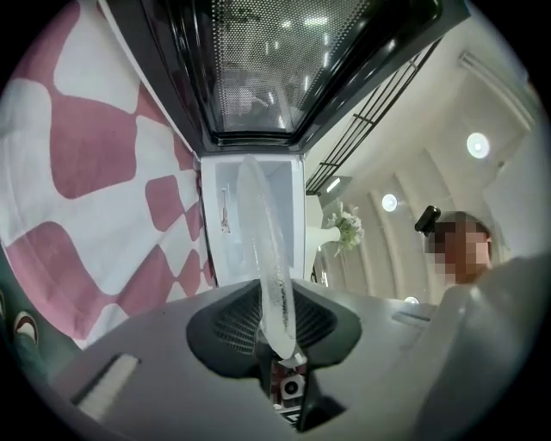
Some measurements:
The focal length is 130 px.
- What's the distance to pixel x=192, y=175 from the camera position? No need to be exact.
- The camera is 0.23 m from pixel x=192, y=175.
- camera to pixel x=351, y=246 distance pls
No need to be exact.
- The depth is 0.48 m.
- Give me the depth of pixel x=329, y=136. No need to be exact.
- Its depth is about 2.29 m.
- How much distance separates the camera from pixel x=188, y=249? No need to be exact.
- Depth: 0.20 m.
